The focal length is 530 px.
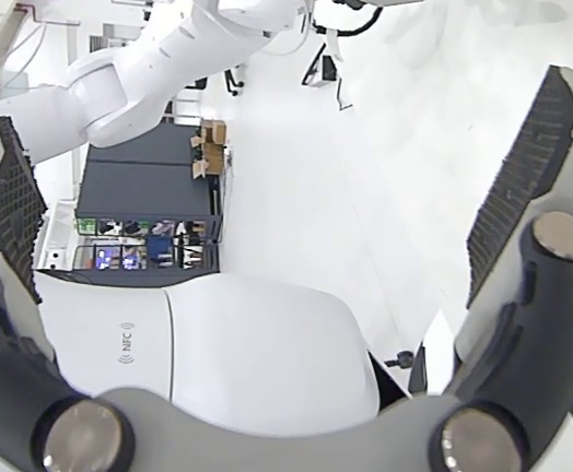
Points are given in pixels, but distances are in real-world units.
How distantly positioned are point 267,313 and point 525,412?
1.535 ft

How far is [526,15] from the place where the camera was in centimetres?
32.7

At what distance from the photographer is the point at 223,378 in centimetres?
47.9

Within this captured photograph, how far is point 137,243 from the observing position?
5.61 meters

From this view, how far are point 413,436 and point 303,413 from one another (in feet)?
1.38

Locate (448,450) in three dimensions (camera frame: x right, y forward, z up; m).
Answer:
(0.017, 0.063, -0.022)

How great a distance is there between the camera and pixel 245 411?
46.5cm

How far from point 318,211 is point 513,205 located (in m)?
2.94

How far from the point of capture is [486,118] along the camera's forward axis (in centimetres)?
37.9

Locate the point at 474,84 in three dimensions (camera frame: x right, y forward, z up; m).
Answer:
(0.142, 0.391, 0.113)

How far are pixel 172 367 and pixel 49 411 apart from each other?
1.389ft

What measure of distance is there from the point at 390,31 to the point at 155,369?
1.256 feet

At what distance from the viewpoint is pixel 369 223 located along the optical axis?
7.830 feet

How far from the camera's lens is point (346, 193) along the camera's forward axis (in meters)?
2.65

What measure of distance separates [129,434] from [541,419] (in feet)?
0.16

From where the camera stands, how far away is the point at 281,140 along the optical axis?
12.380ft

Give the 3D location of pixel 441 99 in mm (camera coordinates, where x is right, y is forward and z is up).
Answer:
(128, 435, 112)

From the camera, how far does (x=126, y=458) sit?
6.2 centimetres
